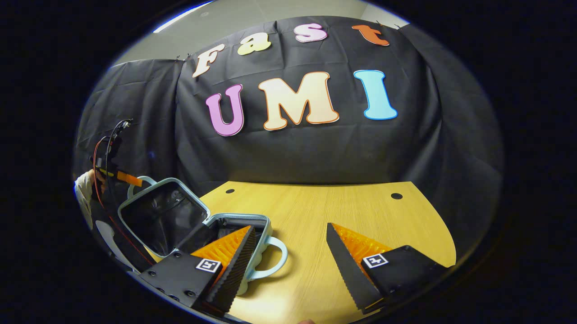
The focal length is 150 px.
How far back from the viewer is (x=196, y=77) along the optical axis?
67.4 centimetres

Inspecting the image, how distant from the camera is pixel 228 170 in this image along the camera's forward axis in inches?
32.46

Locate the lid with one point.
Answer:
(162,216)

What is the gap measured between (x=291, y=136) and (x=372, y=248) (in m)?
0.648

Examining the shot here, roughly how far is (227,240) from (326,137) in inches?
24.93

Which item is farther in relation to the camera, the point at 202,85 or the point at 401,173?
the point at 202,85

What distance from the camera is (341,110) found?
0.595m

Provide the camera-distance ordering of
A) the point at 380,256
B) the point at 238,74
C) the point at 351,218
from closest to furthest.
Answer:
the point at 380,256
the point at 351,218
the point at 238,74

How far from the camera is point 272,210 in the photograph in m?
0.555

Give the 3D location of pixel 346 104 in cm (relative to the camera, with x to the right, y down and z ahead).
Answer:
(27.1, -32.4, 58.0)

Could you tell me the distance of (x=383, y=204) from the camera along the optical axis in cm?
47.3

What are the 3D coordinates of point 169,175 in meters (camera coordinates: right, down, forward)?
(-0.830, 0.081, 0.752)

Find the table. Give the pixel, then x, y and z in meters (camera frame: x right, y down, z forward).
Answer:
(342,211), at (0.205, 0.197, 0.489)

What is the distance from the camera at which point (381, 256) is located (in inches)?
2.51

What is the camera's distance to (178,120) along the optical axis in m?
0.787

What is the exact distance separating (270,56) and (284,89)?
26.9 centimetres

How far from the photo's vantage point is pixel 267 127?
0.687 m

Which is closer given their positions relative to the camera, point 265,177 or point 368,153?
point 368,153

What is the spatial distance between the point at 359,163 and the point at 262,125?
0.530 metres
